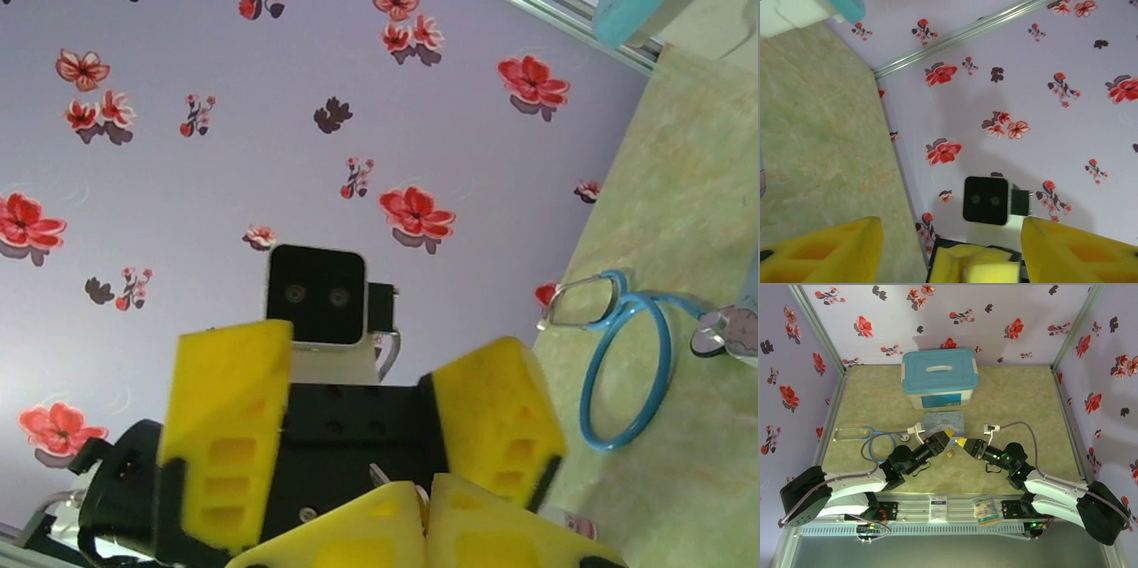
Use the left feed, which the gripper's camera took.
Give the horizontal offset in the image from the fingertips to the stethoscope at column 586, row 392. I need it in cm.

16.8 to the right

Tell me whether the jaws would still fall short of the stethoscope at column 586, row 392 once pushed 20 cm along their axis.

Yes

